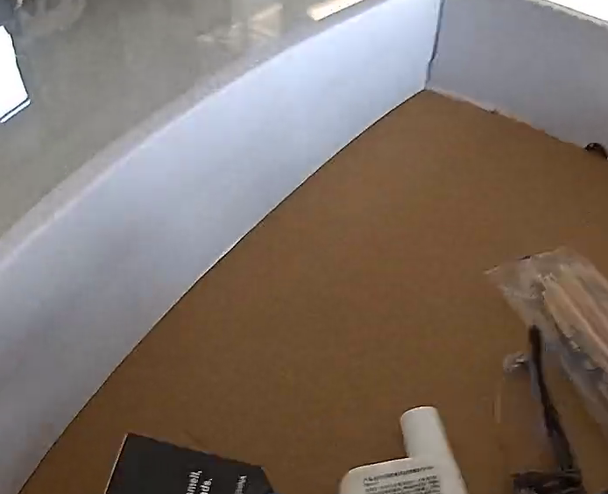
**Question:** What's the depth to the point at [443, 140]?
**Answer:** 33 cm.

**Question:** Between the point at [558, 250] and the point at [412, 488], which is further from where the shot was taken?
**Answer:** The point at [558, 250].

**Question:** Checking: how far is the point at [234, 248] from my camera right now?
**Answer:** 28 cm.

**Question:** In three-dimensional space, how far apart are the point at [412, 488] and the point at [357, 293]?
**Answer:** 10 cm.

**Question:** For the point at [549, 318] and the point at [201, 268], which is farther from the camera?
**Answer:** The point at [201, 268].

